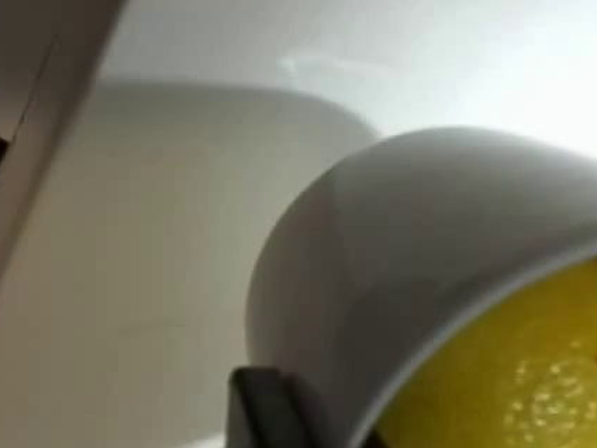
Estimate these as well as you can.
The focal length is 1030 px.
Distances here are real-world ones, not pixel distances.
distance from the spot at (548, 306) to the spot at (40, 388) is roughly 0.13 m
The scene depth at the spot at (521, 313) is 0.20 m.
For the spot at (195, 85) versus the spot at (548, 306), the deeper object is the spot at (195, 85).
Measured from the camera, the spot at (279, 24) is 0.25 m away.
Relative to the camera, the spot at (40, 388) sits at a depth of 0.25 m.
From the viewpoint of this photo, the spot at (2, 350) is 0.25 m away.
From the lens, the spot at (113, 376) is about 0.26 m away.
